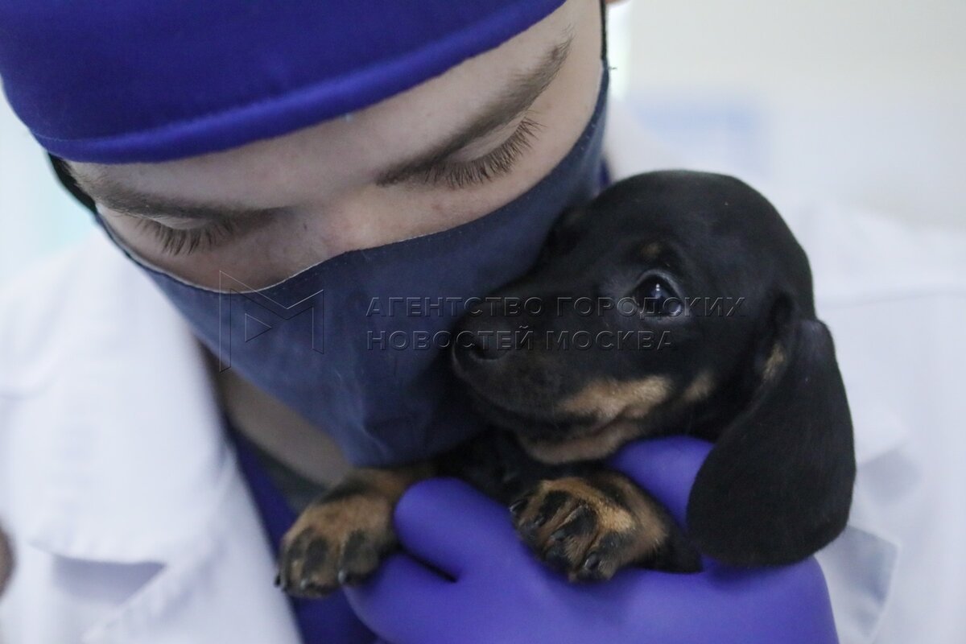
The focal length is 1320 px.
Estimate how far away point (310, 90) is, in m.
0.268
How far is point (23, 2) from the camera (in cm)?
27.1
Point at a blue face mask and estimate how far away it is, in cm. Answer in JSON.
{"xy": [382, 322], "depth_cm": 31.1}
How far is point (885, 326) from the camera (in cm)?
41.3
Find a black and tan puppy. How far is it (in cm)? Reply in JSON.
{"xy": [623, 377], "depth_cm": 32.3}
